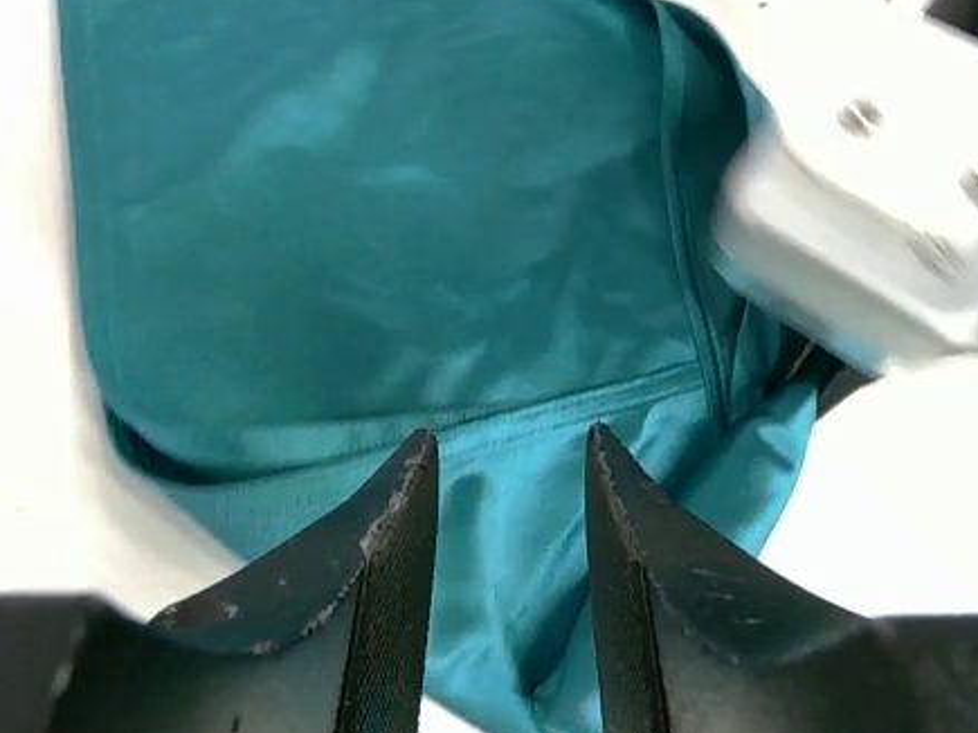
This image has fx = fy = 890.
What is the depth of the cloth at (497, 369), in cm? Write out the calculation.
Physical size ≈ 20.7 cm
Endpoints: (84, 324), (815, 405)
Size in pixels = √((815 - 84)² + (405 - 324)²) = 735 px
Depth = focal length · physical size / size in pixels = 890 · 20.7 / 735 = 25.1 cm
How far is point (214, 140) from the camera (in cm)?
23.8
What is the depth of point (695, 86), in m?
0.30
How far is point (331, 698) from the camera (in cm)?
6.7
